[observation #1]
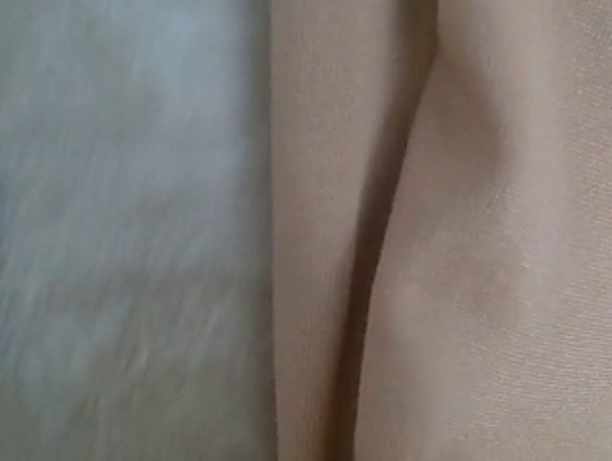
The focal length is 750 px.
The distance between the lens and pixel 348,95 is 0.08 meters.
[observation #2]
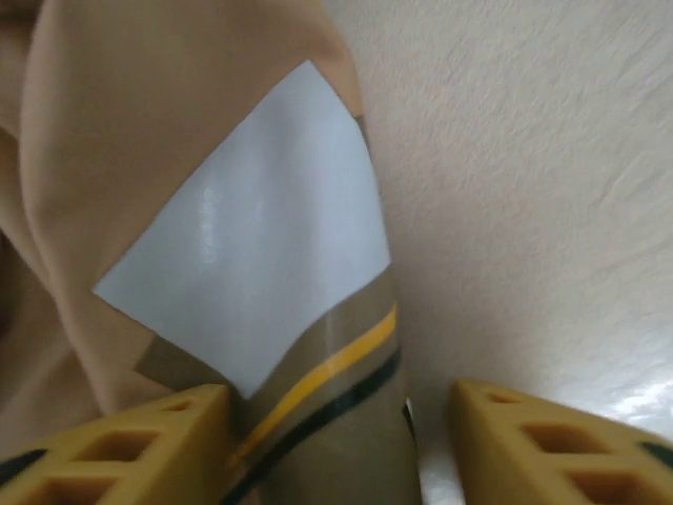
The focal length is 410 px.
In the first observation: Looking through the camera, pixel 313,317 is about 0.09 meters away.
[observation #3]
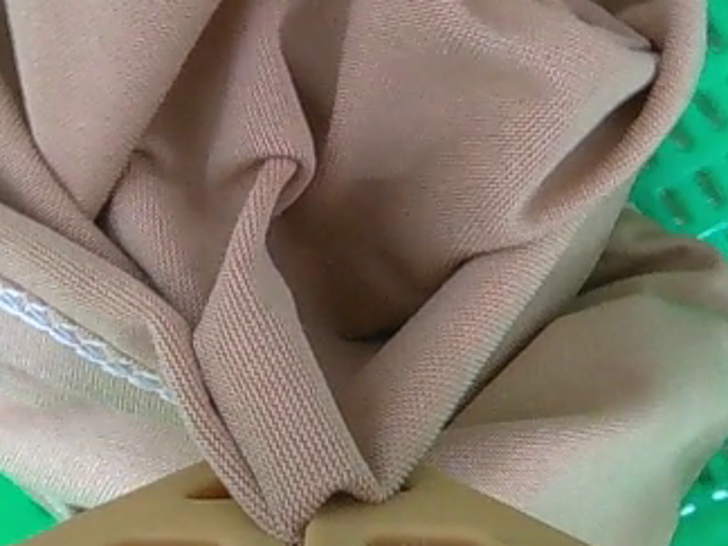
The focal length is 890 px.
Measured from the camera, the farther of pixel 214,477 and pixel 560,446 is pixel 560,446.
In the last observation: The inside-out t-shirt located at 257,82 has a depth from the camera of 0.09 meters.
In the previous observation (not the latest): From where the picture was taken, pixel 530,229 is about 0.09 meters away.
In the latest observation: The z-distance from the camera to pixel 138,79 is 0.09 meters.
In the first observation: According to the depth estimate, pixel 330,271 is 0.09 meters from the camera.
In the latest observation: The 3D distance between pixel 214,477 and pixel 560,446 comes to 0.04 meters.
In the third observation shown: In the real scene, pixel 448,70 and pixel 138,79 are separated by 0.03 meters, point to point.
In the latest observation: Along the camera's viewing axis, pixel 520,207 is 0.10 meters out.
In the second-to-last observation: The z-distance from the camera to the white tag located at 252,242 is 0.08 meters.
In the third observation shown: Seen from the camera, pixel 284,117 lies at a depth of 0.09 meters.
